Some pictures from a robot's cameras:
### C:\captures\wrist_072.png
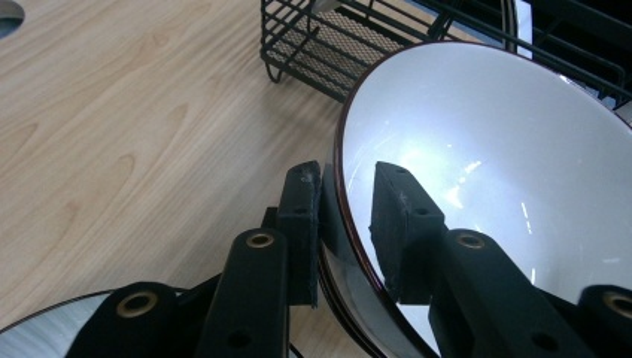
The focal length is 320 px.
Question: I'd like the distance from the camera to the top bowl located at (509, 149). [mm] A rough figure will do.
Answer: 177

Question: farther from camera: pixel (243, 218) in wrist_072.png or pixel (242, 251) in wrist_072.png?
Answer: pixel (243, 218) in wrist_072.png

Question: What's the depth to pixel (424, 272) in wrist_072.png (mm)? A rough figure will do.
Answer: 78

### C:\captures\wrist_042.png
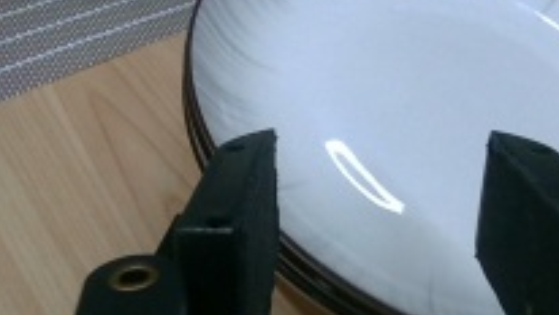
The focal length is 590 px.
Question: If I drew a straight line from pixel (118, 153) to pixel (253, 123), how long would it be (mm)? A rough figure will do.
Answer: 47

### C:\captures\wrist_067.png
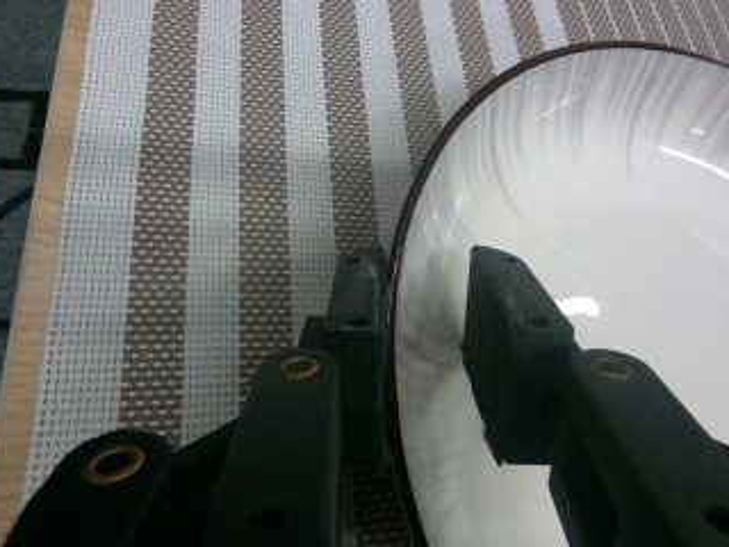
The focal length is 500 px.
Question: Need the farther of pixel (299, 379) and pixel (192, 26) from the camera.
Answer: pixel (192, 26)

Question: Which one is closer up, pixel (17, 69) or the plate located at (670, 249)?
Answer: plate located at (670, 249)

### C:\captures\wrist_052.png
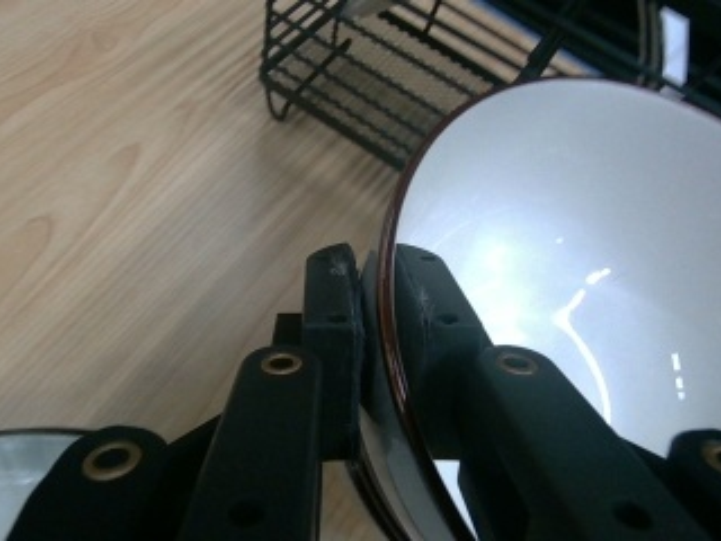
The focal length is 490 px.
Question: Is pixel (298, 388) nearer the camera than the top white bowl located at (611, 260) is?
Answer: yes

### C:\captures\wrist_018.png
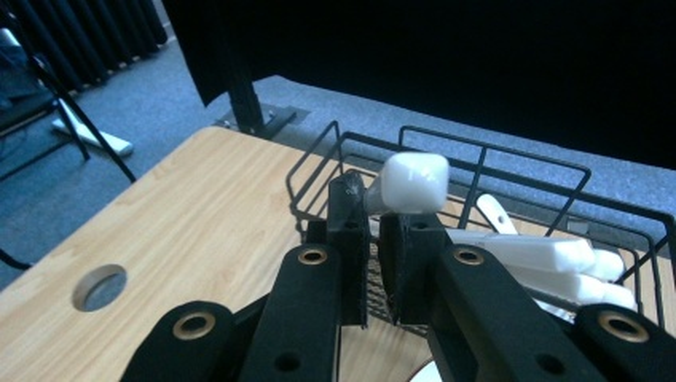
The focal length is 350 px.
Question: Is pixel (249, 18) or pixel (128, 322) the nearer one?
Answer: pixel (128, 322)

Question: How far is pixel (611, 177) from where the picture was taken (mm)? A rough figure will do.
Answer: 1208

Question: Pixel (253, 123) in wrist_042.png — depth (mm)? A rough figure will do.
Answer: 188

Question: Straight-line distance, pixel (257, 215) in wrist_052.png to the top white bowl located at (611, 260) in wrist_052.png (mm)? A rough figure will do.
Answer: 142

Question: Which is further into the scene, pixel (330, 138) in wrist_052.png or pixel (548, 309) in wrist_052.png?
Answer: pixel (330, 138) in wrist_052.png

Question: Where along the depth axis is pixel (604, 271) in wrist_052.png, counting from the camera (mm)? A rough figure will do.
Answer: 187

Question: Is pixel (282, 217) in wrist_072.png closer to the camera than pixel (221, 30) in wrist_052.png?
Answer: yes

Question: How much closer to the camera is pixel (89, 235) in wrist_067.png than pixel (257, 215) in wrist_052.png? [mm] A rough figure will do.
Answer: 107

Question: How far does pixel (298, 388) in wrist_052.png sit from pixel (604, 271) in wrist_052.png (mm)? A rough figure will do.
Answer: 156

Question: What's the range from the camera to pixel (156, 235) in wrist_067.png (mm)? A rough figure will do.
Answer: 111

